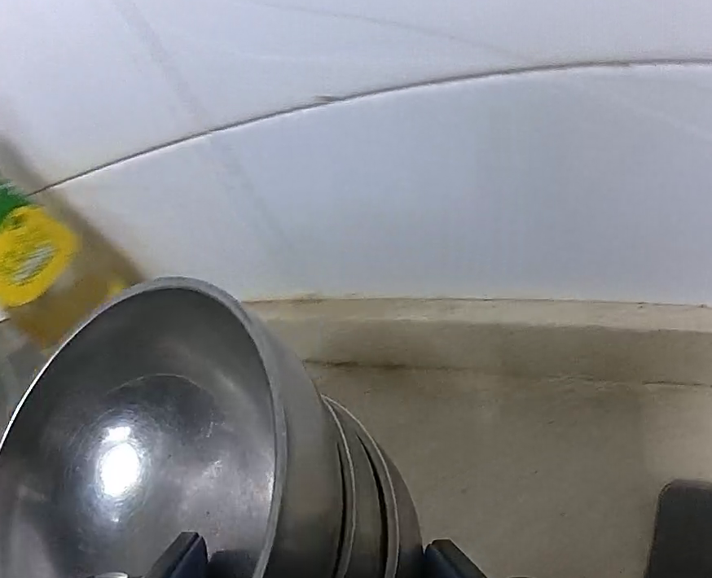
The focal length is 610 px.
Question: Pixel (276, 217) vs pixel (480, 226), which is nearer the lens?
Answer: Pixel (480, 226).

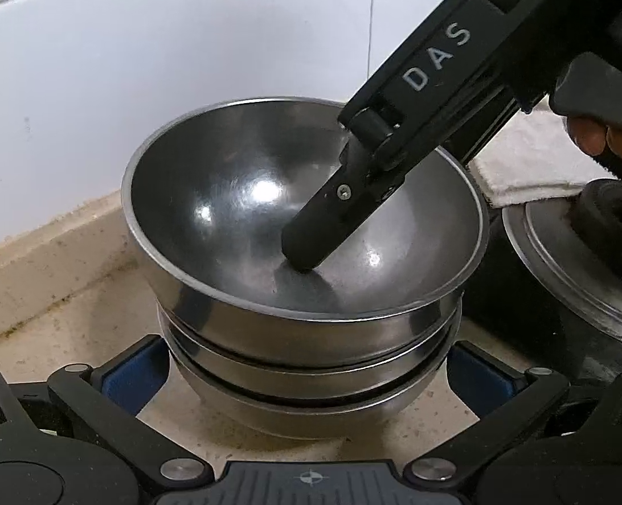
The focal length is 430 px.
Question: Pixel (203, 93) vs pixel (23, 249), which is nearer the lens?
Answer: Pixel (23, 249).

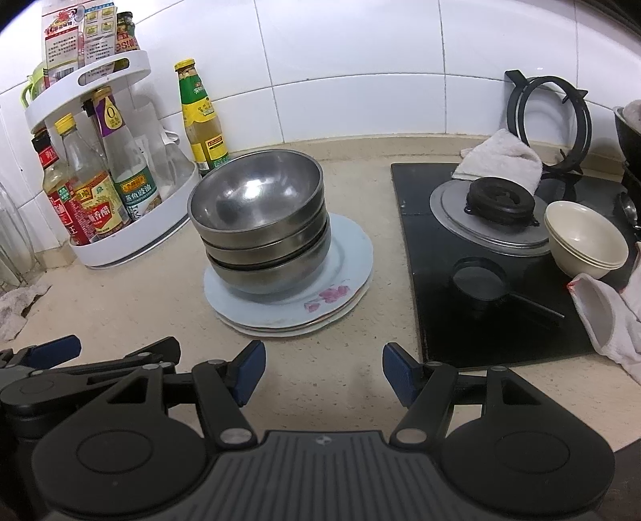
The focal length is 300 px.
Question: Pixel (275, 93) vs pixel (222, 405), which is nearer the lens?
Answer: Pixel (222, 405).

